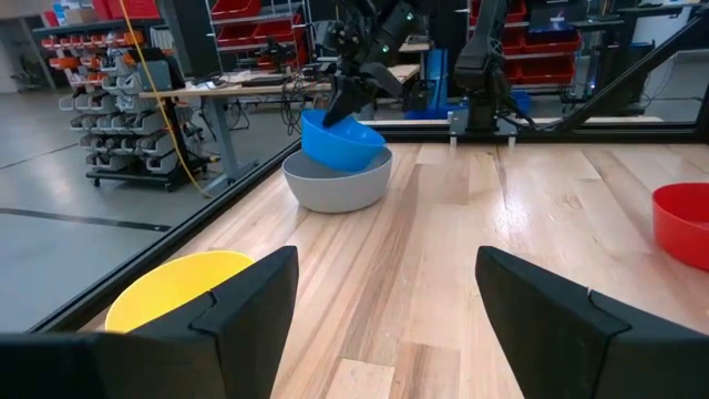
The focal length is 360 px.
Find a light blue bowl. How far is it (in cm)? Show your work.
Pixel: (340, 141)
Edges: (301, 134), (381, 150)
Apparent size = sqrt((381 - 301)^2 + (150 - 134)^2) = 82 px
Physical size ≈ 11.0 cm
Depth = focal length * physical size / apparent size = 360 * 11.0 / 82 = 48.3 cm
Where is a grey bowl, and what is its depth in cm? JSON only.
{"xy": [337, 185], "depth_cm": 45.9}
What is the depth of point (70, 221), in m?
2.470
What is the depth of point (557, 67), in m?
3.531
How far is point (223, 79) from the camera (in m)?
2.516
